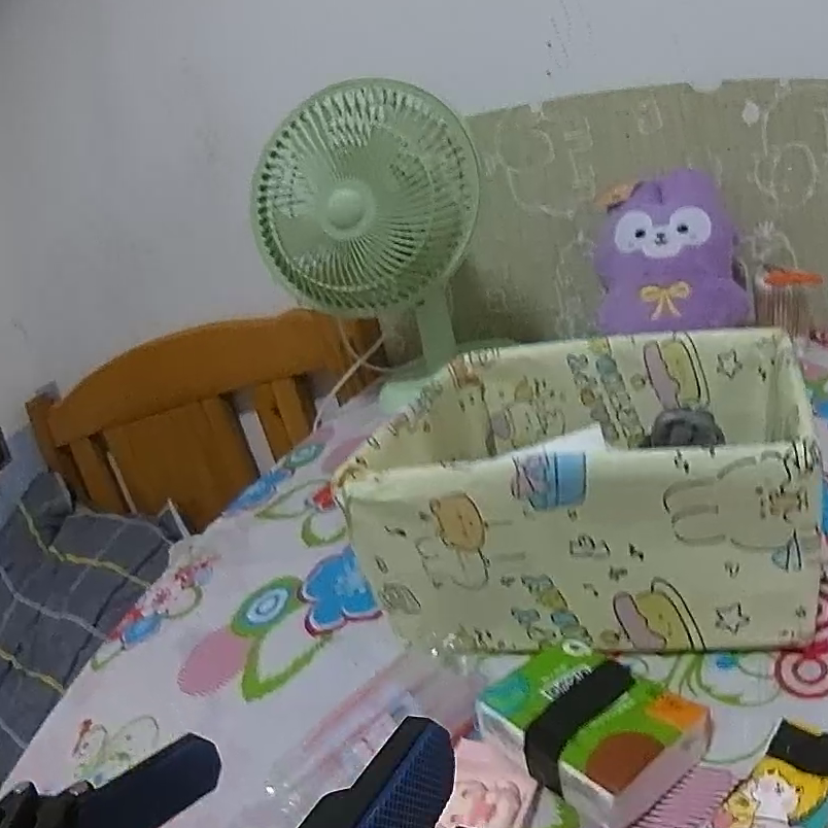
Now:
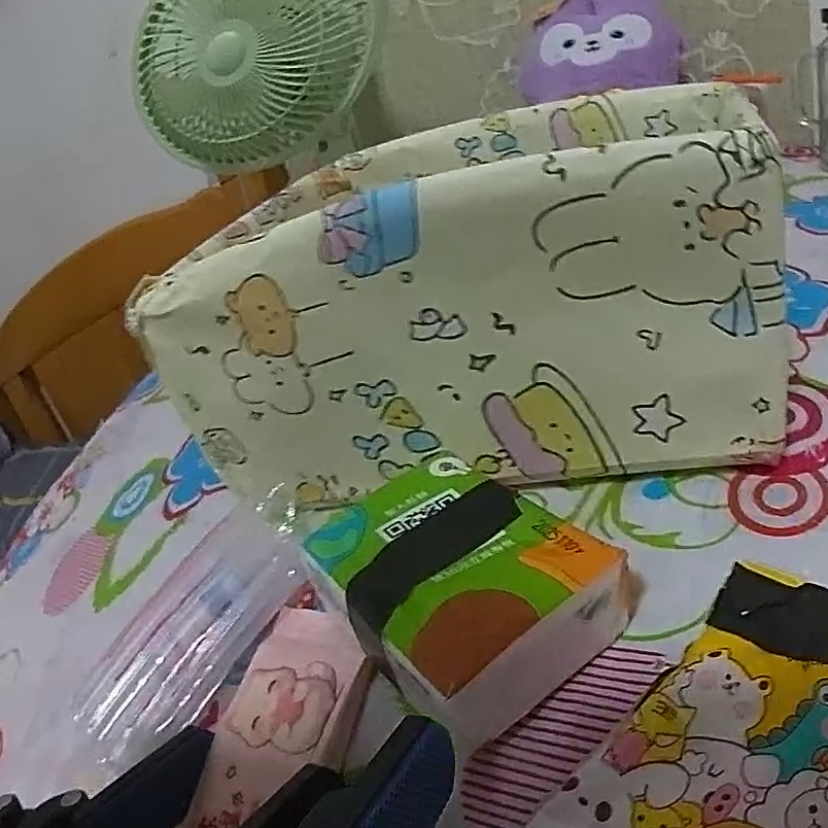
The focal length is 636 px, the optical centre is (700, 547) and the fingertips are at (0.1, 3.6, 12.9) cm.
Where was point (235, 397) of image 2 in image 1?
[422, 568]
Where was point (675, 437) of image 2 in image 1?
[742, 629]
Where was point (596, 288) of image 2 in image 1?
[700, 536]
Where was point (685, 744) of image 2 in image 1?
[753, 821]
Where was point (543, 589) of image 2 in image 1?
[665, 732]
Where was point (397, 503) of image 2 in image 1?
[548, 671]
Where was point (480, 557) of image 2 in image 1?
[617, 711]
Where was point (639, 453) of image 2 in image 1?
[716, 638]
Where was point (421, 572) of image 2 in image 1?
[580, 720]
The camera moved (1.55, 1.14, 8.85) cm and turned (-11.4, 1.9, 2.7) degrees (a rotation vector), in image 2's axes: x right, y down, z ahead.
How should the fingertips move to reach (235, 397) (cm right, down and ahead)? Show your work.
Match in image 1: (422, 568)
Lens distortion: too large to triangulate
Depth ≈ 14.8 cm
Right of the camera ≈ -13.9 cm
Down from the camera ≈ -4.5 cm
From the fingertips = (right, down, depth) - fingertips = (-13.9, -4.5, 14.8) - (0.1, 3.6, 12.9) = (-14.0, -8.1, 1.9) cm
Is that point where the fingertips would close? no
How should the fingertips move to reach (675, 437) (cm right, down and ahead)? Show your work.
Match in image 1: (742, 629)
Lens distortion: small
With the camera's turn undone = (742, 629) rotated by (11.4, -1.9, -2.7) degrees = (721, 500)
Disparity in y = 500 - 437 = 63 px
Pixels from centre = 500 - 547 = -47 px
Depth = (focal length · move down - pixels from centre · move ahead) / disparity = (636 · 1.14 - (-47) · 8.85) / 63 = (725.04 - (-415.95)) / 63 = 1140.99 / 63 = 18.1 cm
Right of the camera = (x - centre x) · depth / focal length = (675 - 700) · 18.1 / 636 = -0.7 cm
Down from the camera = (y - centre y) · depth / focal length = (437 - 547) · 18.1 / 636 = -3.1 cm
From the fingertips = (right, down, depth) - fingertips = (-0.7, -3.1, 18.1) - (0.1, 3.6, 12.9) = (-0.8, -6.7, 5.2) cm
Is that point where the fingertips would close? no
